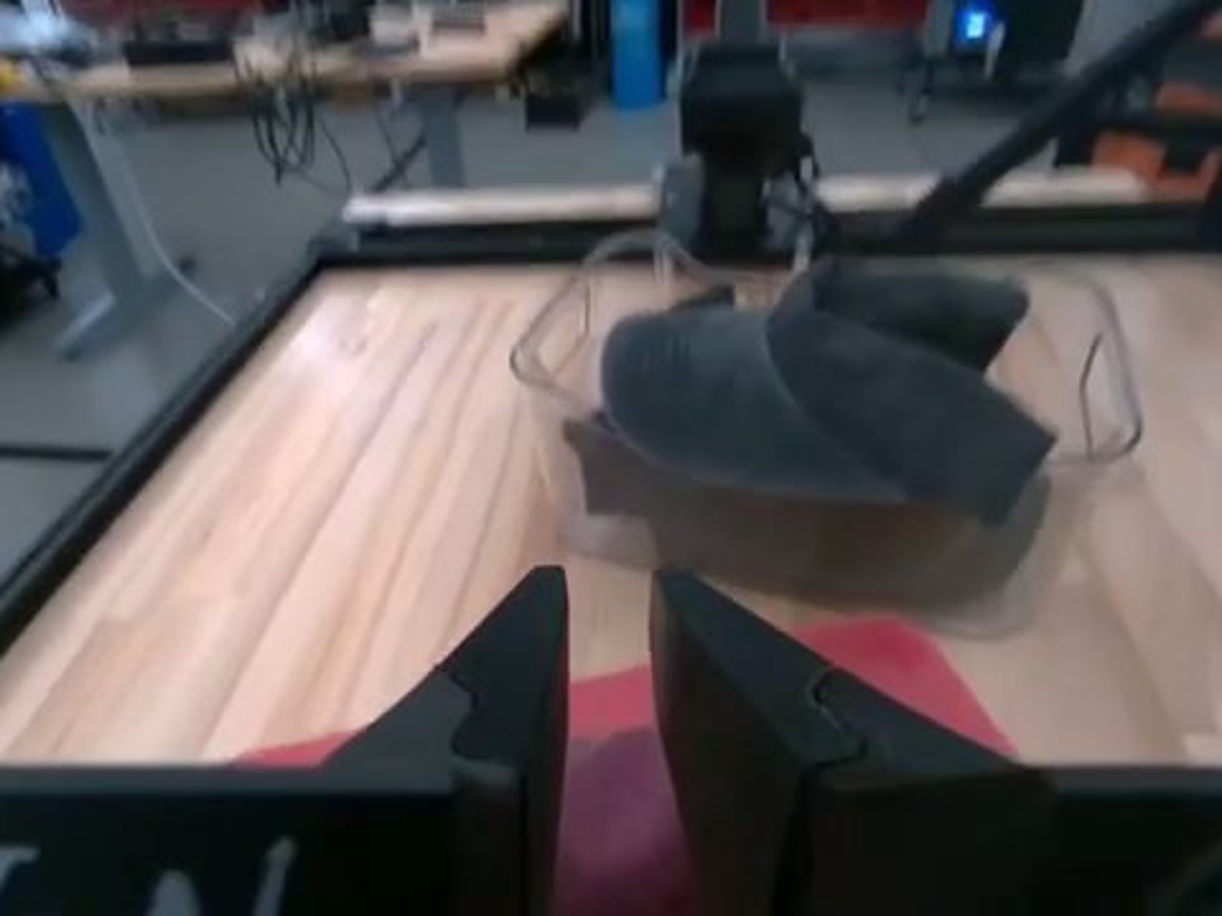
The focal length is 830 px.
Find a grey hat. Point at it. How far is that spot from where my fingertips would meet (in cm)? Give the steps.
Where the fingertips would meet: pixel (613, 610), depth ~ 11.0 cm
Grey hat: pixel (821, 398), depth ~ 33.6 cm
Ahead = object depth - fingertip depth = 33.6 - 11.0 = 22.6 cm
Right of the fingertips ~ 10.6 cm
Down from the fingertips ~ -4.7 cm
Total distance = sqrt(ahead**2 + right**2 + down**2) = sqrt(22.6**2 + 10.6**2 + (-4.7)**2) = 25.4 cm
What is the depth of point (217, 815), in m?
0.03
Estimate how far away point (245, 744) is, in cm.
36.1
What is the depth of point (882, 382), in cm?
32.3
